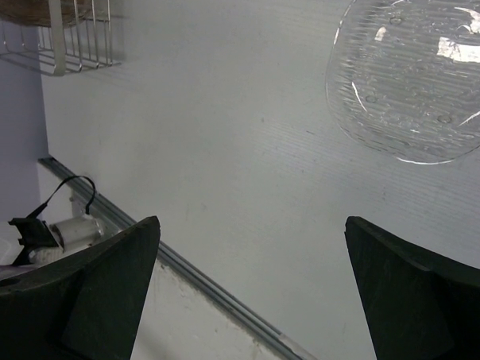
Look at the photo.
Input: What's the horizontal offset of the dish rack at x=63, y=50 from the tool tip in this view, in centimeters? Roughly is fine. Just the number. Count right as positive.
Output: -25
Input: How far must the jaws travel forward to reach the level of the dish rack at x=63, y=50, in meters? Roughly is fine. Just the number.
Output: 0.32
